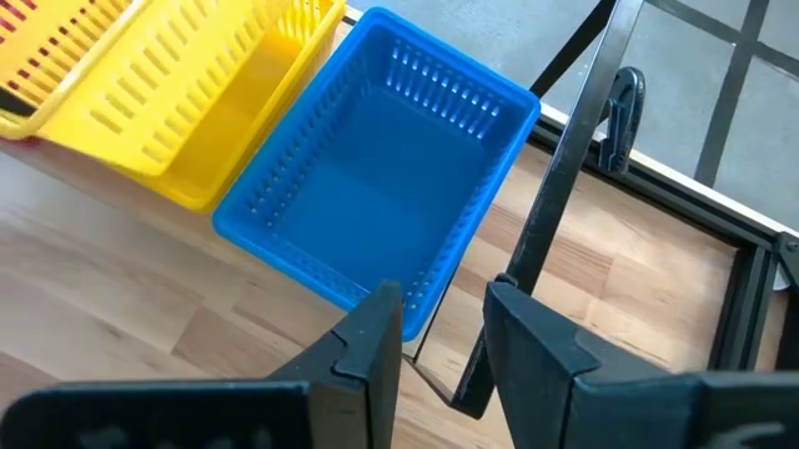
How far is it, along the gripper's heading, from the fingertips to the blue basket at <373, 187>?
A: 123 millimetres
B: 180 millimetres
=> B
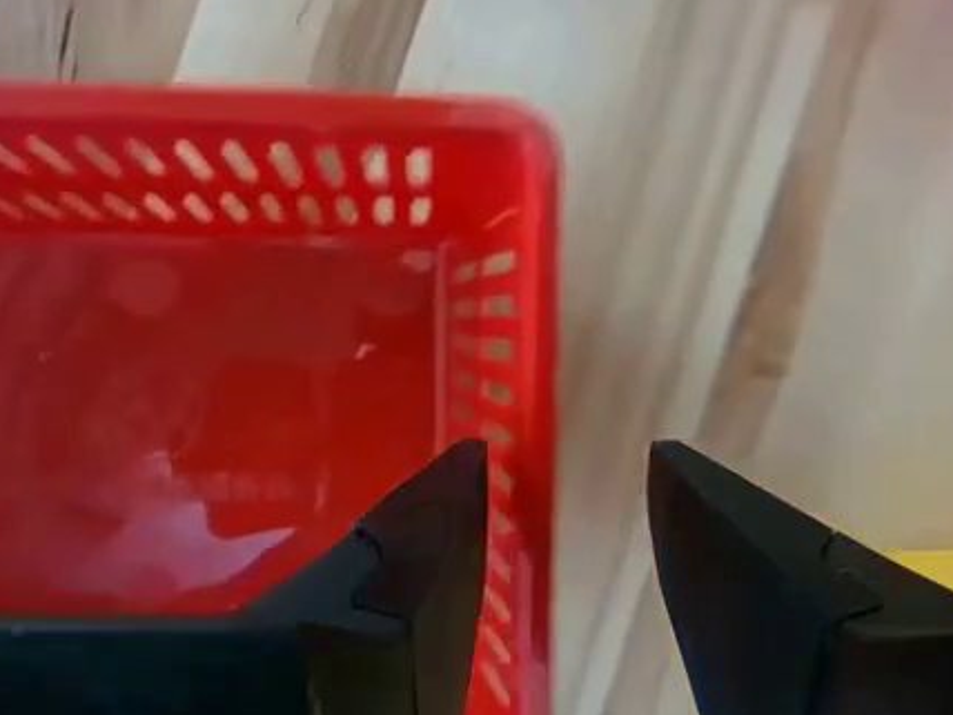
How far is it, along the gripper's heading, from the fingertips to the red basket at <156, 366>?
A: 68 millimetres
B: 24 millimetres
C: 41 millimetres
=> C
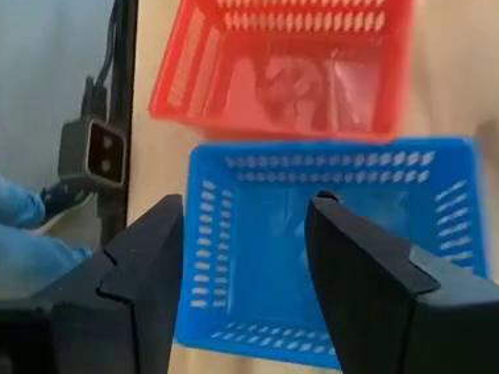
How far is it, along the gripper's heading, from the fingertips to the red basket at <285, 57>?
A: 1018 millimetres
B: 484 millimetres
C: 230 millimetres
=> C
